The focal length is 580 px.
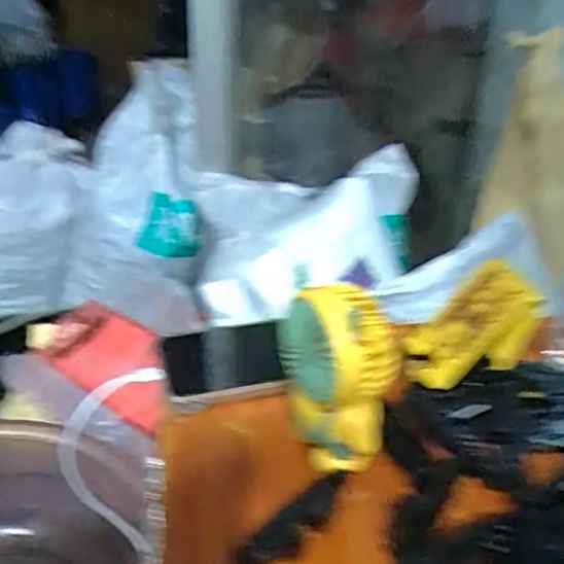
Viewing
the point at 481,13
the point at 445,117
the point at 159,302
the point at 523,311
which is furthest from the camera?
the point at 445,117

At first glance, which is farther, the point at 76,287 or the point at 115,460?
the point at 76,287

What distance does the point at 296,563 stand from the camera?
0.931 ft

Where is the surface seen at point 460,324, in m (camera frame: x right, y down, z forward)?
(0.124, 0.030, 0.404)

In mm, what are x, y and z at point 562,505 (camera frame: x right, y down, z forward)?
(139, 111, 287)

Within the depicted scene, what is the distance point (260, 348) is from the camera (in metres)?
0.468

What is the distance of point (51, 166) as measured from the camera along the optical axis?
122.1cm

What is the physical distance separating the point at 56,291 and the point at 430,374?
93.9cm

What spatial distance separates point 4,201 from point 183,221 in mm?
336

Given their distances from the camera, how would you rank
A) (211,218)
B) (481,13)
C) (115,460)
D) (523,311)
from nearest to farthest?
(523,311) → (115,460) → (211,218) → (481,13)

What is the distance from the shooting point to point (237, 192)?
42.60 inches

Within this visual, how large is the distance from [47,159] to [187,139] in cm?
29.5

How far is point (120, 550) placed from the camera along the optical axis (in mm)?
585

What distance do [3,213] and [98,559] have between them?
0.740 m

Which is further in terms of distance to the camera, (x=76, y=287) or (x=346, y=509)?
(x=76, y=287)

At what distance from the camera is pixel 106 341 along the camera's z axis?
898 mm

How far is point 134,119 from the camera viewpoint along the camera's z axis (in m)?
1.092

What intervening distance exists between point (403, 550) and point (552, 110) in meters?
0.856

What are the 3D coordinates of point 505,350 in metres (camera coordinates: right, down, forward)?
(0.153, 0.047, 0.396)

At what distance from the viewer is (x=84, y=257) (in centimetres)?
112.7

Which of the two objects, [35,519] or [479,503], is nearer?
[479,503]

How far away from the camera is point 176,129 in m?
1.207

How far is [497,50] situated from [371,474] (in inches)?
59.73
